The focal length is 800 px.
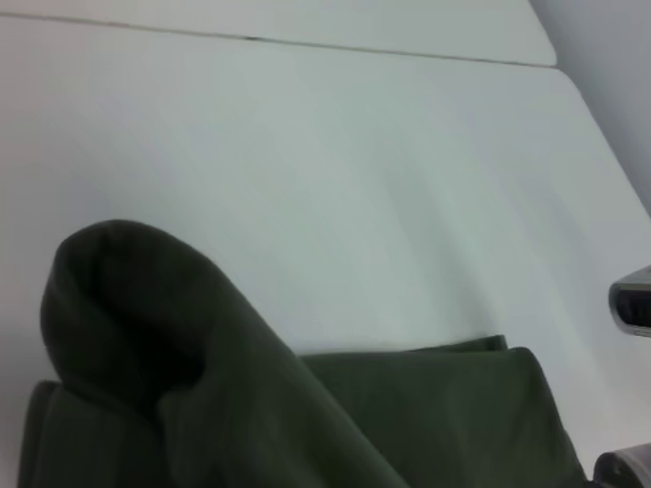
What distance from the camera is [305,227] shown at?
487 millimetres

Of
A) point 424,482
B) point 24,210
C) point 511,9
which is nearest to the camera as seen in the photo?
point 24,210

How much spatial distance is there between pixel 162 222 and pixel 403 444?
175 mm

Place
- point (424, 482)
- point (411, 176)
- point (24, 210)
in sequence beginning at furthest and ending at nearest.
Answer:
point (411, 176) → point (424, 482) → point (24, 210)

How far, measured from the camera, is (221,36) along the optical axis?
20.56 inches

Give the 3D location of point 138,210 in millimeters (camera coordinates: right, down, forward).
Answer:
(-96, -17, 408)

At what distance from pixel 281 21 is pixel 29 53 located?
0.211 metres

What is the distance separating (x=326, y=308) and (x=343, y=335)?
0.018 metres

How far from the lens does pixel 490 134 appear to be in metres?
0.701

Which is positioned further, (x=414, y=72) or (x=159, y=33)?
(x=414, y=72)

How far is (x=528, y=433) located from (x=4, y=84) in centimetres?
35.9

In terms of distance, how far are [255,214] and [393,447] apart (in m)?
0.152

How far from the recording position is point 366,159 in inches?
22.16

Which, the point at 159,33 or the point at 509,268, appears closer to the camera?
the point at 159,33

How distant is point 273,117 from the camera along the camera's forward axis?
516 millimetres

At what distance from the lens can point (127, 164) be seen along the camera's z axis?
41.8 centimetres

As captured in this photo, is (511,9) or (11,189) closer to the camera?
(11,189)

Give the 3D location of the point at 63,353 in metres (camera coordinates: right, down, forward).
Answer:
(-0.100, 0.042, 0.302)

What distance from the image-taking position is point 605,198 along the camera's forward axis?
2.602 ft

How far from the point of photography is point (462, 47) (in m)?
0.741

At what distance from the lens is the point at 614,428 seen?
0.613 metres

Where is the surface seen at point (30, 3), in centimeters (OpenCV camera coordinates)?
(-15.7, -12.9, 42.5)

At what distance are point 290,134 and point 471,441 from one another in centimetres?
22.0
